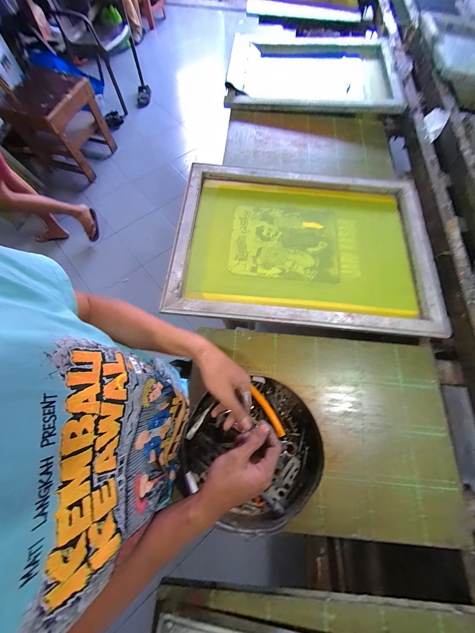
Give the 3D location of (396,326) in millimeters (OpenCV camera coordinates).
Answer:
(395, 26, 532)

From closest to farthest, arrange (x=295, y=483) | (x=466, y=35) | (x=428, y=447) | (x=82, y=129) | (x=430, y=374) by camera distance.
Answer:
(x=295, y=483), (x=428, y=447), (x=430, y=374), (x=466, y=35), (x=82, y=129)

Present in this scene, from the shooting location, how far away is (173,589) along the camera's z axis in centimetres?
38.6

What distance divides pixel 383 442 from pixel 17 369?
24.71 inches

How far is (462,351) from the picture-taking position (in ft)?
1.77

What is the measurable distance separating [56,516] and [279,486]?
37.4 cm

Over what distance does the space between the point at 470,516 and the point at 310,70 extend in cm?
160.5

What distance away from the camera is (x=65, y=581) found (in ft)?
0.56

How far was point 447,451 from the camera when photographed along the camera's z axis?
466 mm

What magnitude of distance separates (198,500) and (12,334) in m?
0.29

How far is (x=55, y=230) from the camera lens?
1569 mm

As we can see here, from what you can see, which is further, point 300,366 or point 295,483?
point 300,366

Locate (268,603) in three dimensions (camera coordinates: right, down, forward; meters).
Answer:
(0.055, 0.511, 0.380)

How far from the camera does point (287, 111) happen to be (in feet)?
2.71

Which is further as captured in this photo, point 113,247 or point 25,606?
point 113,247

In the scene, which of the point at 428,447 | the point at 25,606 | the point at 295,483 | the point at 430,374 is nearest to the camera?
the point at 25,606

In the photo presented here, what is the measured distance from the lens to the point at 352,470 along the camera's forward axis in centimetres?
45.7

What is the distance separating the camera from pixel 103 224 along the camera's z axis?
5.389 feet

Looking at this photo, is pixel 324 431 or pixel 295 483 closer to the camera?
pixel 295 483

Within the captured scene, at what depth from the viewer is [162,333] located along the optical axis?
0.35m

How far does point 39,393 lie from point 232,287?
0.47m

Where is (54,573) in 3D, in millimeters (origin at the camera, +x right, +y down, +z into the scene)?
(-138, 193, 161)

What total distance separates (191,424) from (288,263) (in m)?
0.48
